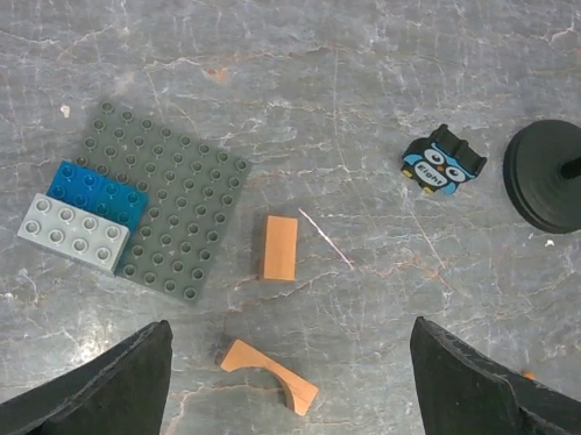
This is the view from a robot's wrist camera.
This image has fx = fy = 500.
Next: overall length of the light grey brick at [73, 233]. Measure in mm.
I'd guess 65 millimetres.
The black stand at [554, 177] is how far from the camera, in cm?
The camera is 48.2 centimetres from the black stand at [554, 177].
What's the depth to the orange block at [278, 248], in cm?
It's 39.4 centimetres away.
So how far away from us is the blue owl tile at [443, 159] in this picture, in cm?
The blue owl tile at [443, 159] sits about 40.7 centimetres away.
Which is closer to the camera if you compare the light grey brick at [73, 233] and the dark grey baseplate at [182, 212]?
The light grey brick is in front.
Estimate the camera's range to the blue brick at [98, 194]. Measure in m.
About 0.358 metres from the camera.
